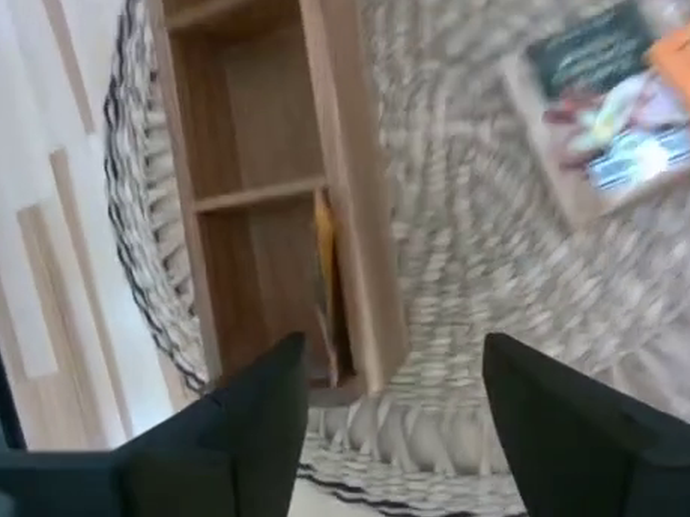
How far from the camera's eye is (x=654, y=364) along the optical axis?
19.4 cm

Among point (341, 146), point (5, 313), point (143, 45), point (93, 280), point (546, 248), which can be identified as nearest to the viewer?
point (341, 146)

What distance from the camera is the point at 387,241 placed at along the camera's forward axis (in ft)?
0.720

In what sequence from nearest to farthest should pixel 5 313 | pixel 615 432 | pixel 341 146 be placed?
1. pixel 615 432
2. pixel 341 146
3. pixel 5 313

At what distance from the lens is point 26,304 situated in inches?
13.11

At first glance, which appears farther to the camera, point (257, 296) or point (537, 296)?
point (257, 296)

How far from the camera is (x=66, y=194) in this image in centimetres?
30.9

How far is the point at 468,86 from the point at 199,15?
0.383 feet

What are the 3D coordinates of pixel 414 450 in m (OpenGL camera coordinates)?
(0.034, -0.094, -0.237)

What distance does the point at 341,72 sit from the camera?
7.49 inches

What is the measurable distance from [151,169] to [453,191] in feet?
0.563

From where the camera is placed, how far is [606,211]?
7.47 inches

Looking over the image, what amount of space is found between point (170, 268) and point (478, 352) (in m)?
0.175

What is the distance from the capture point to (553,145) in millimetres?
195

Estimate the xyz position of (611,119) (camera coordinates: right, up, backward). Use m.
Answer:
(0.102, 0.053, -0.185)

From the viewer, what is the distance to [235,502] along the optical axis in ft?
0.196

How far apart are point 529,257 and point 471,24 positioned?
0.337 ft

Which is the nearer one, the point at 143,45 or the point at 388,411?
the point at 388,411

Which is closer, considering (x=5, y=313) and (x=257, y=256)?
(x=257, y=256)

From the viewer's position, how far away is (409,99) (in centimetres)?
22.0

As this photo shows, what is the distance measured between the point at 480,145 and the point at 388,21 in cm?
7.0

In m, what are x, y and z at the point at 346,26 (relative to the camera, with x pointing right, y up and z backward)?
(0.001, 0.096, -0.203)

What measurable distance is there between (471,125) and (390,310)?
8.8 cm
